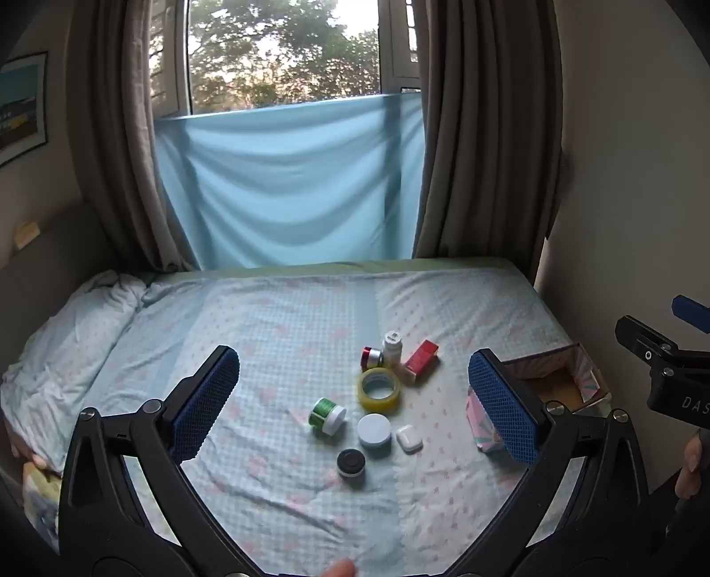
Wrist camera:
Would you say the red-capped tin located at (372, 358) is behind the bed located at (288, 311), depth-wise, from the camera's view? no
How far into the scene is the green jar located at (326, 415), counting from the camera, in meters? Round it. 0.49 meters
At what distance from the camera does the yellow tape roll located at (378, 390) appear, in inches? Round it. 24 inches
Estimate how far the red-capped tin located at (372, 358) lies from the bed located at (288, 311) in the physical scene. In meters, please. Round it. 0.34 meters
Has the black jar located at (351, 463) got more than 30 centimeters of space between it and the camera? yes
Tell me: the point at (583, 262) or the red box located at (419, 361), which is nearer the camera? the red box located at (419, 361)
